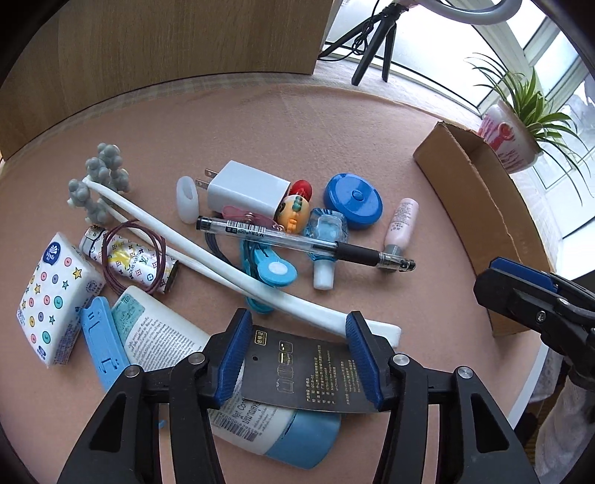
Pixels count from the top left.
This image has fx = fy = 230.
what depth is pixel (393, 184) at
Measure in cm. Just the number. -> 21.4
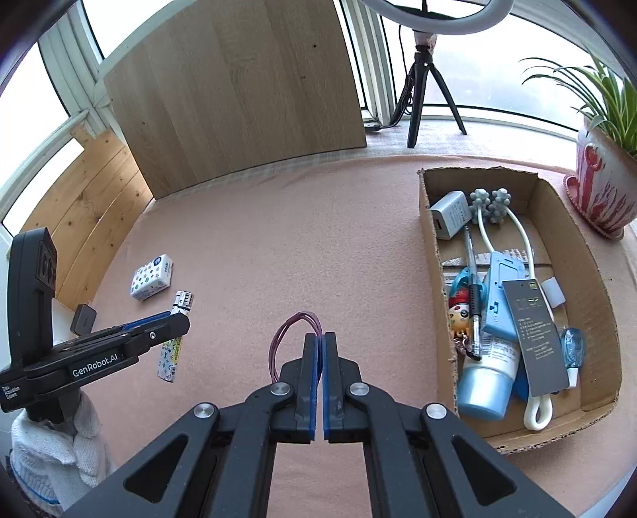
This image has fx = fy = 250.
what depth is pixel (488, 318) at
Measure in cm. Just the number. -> 14.4
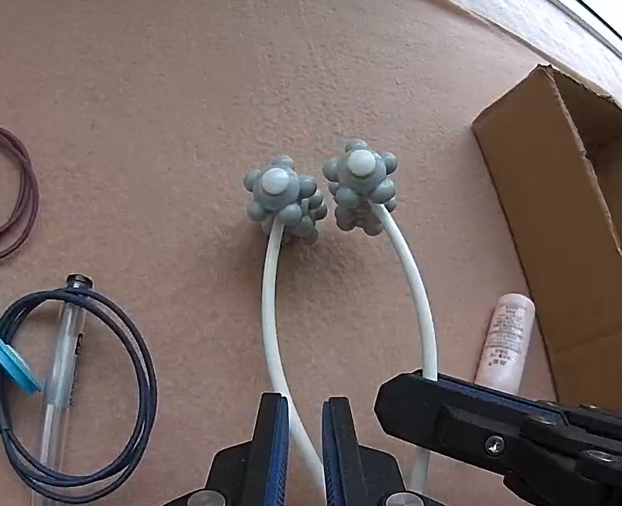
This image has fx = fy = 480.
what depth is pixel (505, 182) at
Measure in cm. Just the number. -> 26.4
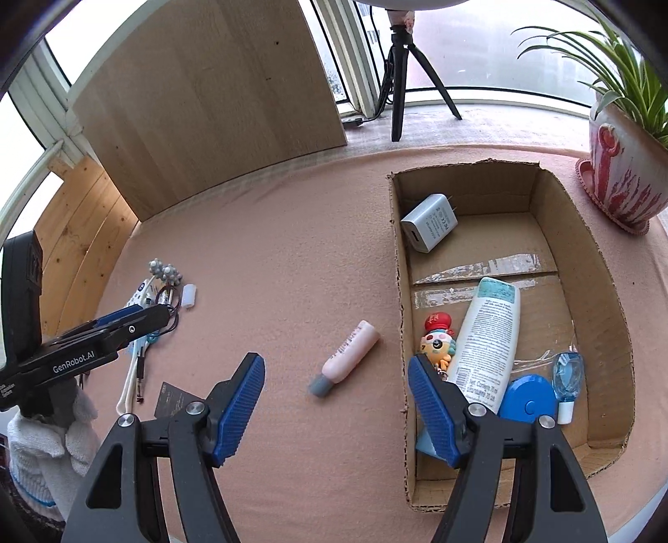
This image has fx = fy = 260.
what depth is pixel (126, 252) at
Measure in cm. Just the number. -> 47.3
